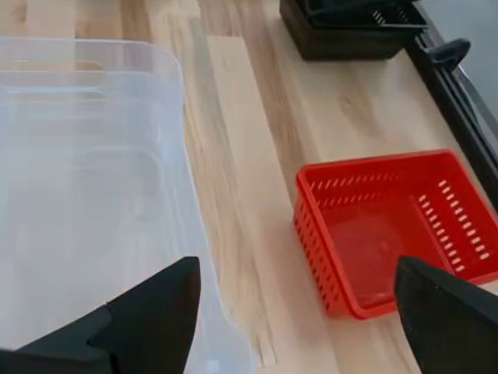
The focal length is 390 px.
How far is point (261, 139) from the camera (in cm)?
37.1
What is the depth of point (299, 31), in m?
0.433
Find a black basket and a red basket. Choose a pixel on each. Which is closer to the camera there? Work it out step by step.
Black basket: at (365, 32), depth ≈ 42.8 cm
Red basket: at (392, 206), depth ≈ 36.0 cm
Comparison: 36.0 < 42.8
Answer: red basket
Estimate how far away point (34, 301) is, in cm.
25.2
